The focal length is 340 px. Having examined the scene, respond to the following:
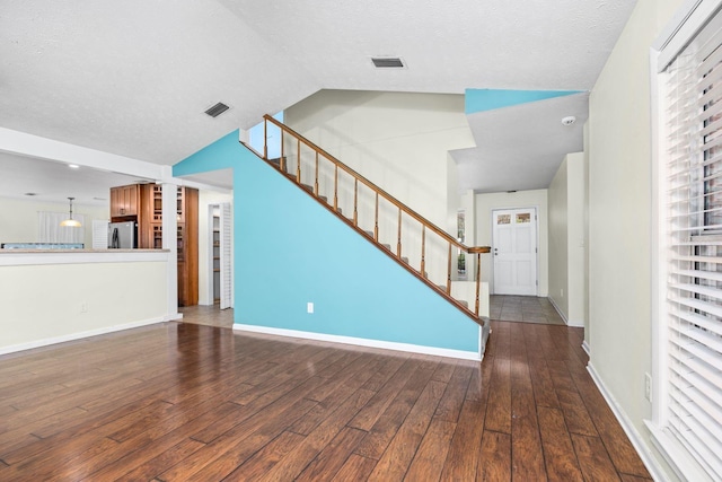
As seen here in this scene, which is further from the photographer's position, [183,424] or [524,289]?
[524,289]

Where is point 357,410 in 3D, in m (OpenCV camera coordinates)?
(-0.02, 1.07, 2.12)

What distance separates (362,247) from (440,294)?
93 cm

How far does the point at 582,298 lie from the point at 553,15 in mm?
3485

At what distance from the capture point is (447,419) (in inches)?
79.0

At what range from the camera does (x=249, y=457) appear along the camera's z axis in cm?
164

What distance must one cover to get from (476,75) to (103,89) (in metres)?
3.33

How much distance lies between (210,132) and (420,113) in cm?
268

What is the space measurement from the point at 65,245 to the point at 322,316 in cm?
350

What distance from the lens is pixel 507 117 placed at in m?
3.14

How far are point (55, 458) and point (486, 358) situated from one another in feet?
9.89

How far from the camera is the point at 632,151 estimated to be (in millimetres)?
1777

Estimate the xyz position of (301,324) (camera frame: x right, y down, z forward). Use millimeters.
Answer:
(-686, 966, 3891)

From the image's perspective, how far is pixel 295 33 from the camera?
8.48 ft

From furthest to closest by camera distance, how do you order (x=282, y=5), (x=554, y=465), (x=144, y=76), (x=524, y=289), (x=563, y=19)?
(x=524, y=289) > (x=144, y=76) > (x=282, y=5) > (x=563, y=19) > (x=554, y=465)

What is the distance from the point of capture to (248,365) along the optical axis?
295 centimetres

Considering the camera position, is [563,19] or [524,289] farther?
[524,289]

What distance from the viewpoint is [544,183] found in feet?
20.2

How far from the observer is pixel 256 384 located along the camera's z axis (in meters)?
2.53

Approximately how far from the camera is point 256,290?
13.7 ft

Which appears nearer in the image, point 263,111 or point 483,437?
point 483,437

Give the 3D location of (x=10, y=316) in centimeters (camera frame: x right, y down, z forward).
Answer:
(-354, 76, 339)

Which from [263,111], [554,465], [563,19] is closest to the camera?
[554,465]
